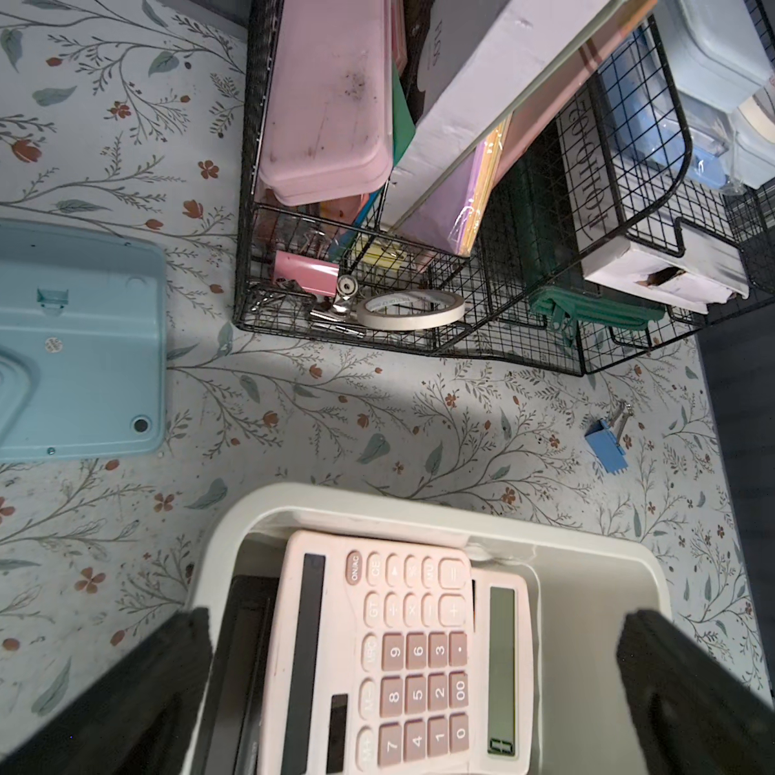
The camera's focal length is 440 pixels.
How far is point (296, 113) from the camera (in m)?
0.283
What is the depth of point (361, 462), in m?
0.361
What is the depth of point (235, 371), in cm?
33.2
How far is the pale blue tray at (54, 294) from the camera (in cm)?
27.0
